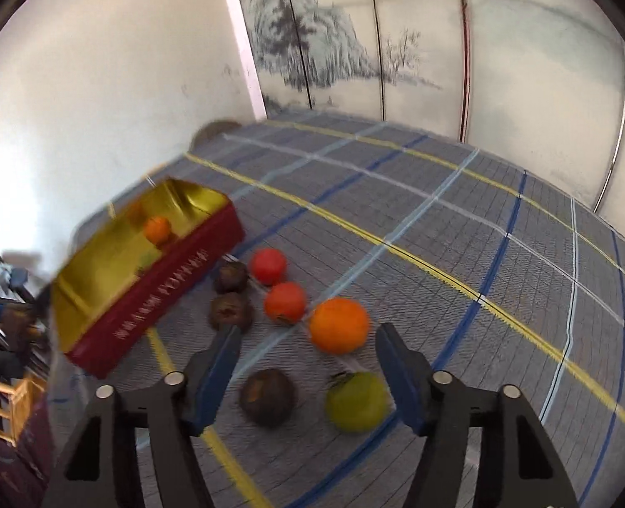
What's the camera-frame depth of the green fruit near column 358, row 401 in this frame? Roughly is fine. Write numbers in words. Twelve centimetres.
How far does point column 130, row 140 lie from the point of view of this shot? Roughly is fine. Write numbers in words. One hundred twenty-one centimetres.
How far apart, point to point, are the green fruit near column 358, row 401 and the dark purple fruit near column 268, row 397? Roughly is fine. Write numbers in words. Five centimetres.
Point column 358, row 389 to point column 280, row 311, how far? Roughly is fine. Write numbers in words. Eight centimetres.
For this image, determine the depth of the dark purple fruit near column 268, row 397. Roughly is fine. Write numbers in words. Thirteen centimetres.
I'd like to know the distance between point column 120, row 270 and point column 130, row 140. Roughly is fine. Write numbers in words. One hundred fifty centimetres.
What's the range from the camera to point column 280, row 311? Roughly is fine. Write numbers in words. Eighteen centimetres.
